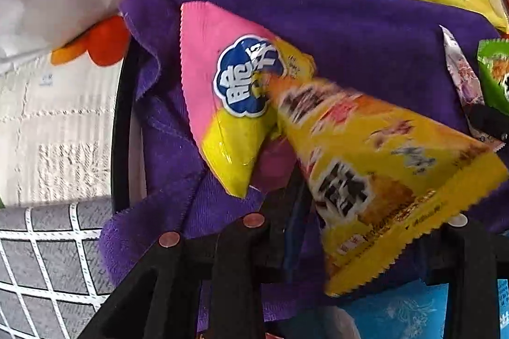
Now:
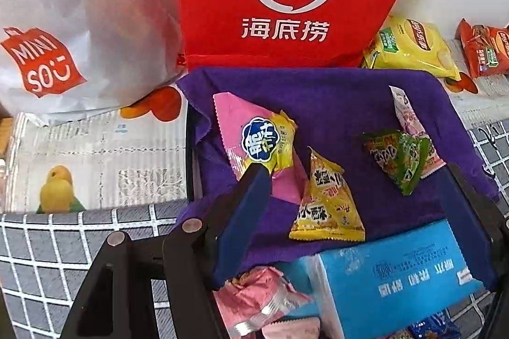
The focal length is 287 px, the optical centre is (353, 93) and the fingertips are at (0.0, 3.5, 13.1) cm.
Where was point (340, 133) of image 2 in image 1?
[370, 86]
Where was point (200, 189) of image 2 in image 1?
[142, 181]
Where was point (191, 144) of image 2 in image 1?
[129, 103]
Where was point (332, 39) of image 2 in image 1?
out of view
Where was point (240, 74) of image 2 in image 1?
out of view
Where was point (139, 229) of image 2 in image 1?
[59, 243]
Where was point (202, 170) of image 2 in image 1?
[147, 146]
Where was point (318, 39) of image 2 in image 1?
out of view
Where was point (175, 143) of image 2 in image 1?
[111, 102]
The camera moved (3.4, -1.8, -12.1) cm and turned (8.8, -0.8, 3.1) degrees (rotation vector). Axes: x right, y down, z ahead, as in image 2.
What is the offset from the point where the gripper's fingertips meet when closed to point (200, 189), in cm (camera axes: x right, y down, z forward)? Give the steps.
Match in image 1: (142, 181)
Lens distortion: too large to triangulate
Depth ≈ 23.5 cm
Right of the camera ≈ -14.6 cm
Down from the camera ≈ 9.2 cm
Offset = (right, down, depth) - fingertips = (-14.6, 9.2, 23.5) - (0.0, 3.5, 13.1) = (-14.6, 5.7, 10.4) cm
If I closed now, would that point be between the fingertips? no
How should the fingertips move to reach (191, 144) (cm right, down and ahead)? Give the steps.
Match in image 1: (129, 103)
Lens distortion: too large to triangulate
Depth ≈ 24.3 cm
Right of the camera ≈ -15.7 cm
Down from the camera ≈ 4.9 cm
Offset = (right, down, depth) - fingertips = (-15.7, 4.9, 24.3) - (0.0, 3.5, 13.1) = (-15.7, 1.4, 11.2) cm
If I closed now, would that point be between the fingertips? no
